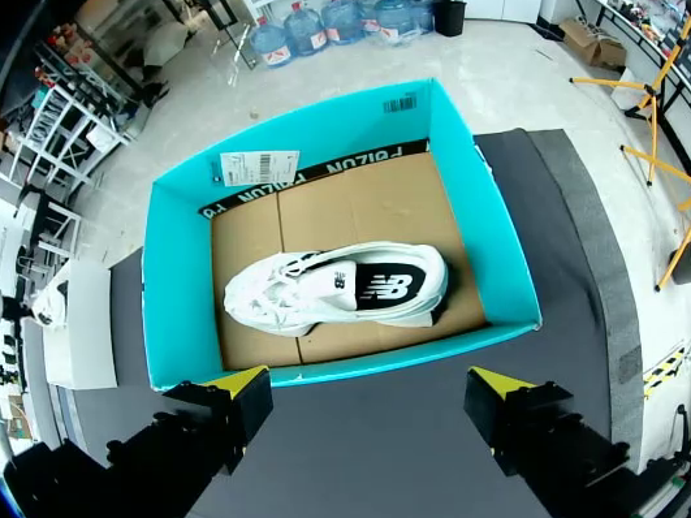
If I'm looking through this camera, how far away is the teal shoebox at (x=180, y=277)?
34.4 cm.
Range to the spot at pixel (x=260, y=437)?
34.2 cm.
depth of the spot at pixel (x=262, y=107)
167.2 cm.
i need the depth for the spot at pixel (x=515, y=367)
28.8 cm.
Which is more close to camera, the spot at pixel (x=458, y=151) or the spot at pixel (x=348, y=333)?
The spot at pixel (x=458, y=151).
